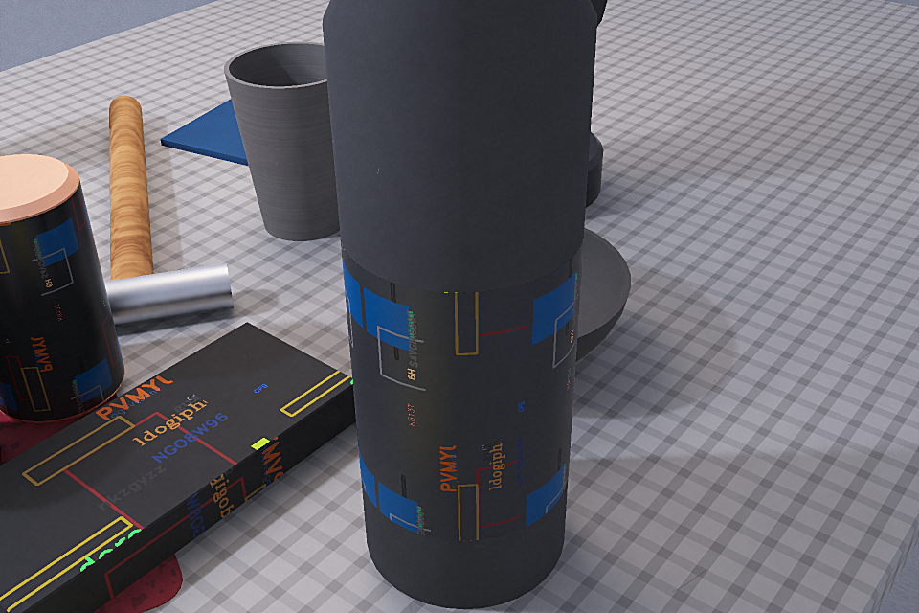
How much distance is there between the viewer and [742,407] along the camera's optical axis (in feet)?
1.743

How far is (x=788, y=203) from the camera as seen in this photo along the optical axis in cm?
71.2

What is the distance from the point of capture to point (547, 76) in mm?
307

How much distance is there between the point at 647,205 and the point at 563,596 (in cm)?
35.0

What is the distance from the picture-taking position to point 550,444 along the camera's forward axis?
0.396m

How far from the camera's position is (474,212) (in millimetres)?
323

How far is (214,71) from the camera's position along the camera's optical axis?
930mm

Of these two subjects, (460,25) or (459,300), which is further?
(459,300)

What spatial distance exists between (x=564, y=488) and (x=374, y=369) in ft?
0.341

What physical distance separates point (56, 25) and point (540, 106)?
12.863ft

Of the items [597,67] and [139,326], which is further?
[597,67]

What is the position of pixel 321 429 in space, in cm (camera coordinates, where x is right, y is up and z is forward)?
(-6.7, -6.0, 50.2)

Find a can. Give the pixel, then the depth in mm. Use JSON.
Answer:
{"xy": [52, 297], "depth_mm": 486}

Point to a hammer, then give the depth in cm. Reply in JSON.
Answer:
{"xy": [133, 238], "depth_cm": 63.0}

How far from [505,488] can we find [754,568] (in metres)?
0.127

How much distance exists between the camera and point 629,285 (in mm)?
543

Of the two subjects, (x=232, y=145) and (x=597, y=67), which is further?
(x=597, y=67)

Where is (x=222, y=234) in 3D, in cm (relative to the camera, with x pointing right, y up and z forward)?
(-15.7, 4.8, 68.6)

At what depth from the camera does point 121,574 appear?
16.90 inches
